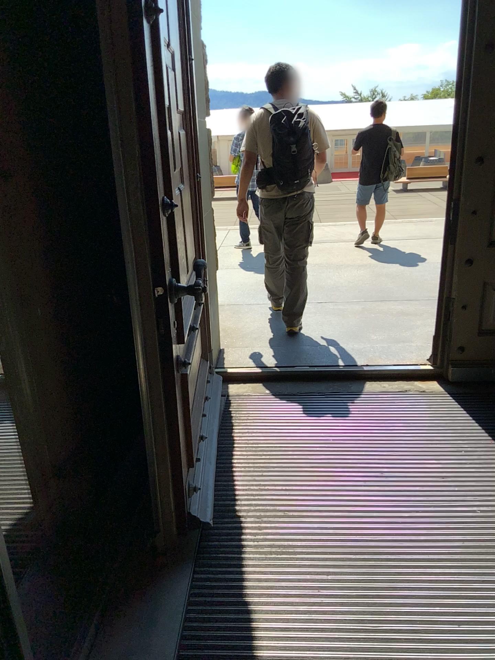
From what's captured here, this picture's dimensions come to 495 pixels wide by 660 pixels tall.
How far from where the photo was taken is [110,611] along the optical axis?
1.74 meters

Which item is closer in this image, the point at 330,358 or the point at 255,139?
the point at 330,358

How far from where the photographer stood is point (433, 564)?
1.86m

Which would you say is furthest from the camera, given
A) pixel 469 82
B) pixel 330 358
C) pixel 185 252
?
pixel 330 358

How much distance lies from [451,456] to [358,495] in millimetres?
534

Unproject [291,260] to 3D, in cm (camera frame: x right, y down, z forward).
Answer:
(32, -45, 392)

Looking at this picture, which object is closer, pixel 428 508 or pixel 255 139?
pixel 428 508

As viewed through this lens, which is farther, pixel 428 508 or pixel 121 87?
pixel 428 508

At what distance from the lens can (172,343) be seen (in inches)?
70.6

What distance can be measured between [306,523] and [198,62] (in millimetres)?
1667

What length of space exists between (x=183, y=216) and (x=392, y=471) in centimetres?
142

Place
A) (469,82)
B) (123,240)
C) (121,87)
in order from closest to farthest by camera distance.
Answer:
(121,87)
(123,240)
(469,82)

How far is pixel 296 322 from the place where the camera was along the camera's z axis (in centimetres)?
394

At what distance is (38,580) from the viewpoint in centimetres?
181

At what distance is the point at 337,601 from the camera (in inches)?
68.2

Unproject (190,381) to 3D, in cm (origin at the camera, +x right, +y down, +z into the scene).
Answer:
(-20, 21, 198)

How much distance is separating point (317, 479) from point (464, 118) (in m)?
1.91

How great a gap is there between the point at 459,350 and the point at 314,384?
86 centimetres

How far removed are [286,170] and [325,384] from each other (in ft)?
4.82

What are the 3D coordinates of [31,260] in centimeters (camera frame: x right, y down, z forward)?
(-76, -22, 192)

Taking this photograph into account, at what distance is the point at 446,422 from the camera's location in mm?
2727

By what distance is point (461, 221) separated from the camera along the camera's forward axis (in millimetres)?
2906

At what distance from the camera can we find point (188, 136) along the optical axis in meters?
1.73
